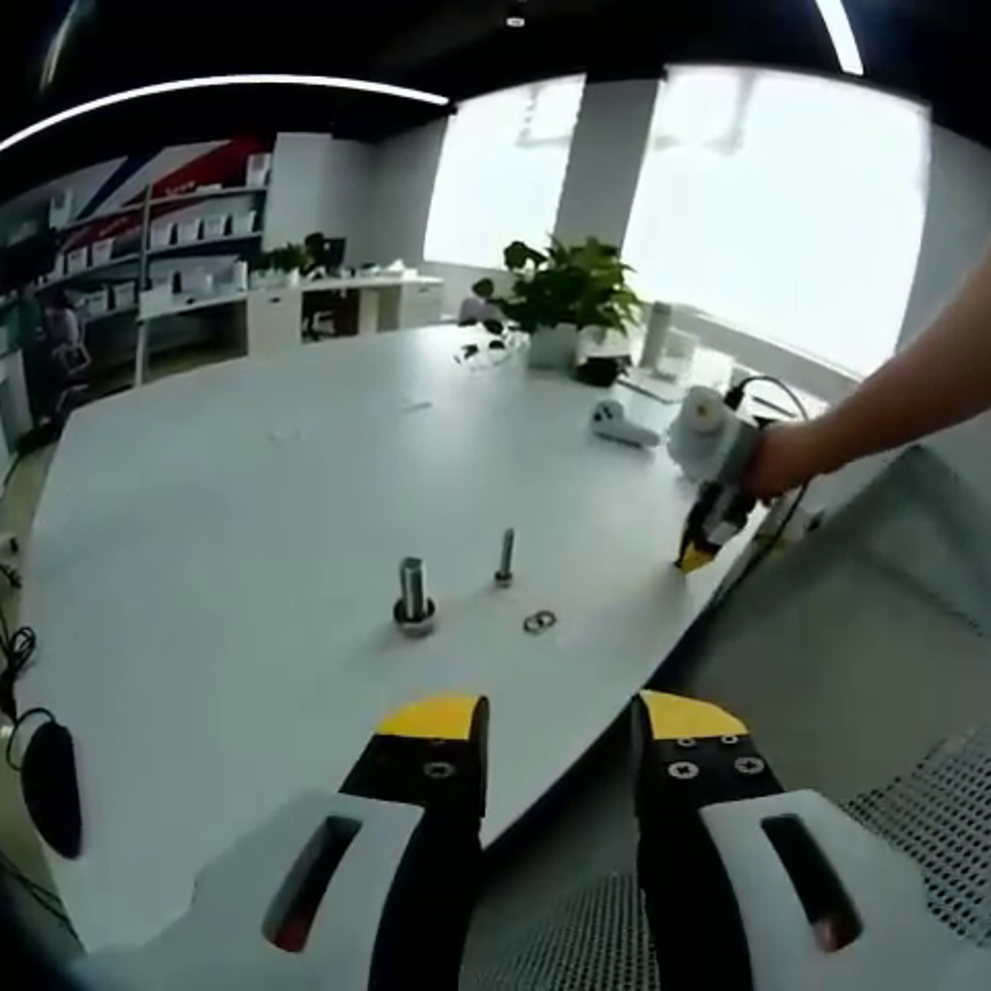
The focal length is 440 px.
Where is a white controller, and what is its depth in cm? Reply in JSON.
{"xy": [610, 422], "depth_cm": 75.6}
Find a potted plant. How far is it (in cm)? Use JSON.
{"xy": [568, 290], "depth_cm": 98.1}
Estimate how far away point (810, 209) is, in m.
1.765
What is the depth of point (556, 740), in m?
0.285
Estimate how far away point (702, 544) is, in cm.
42.4
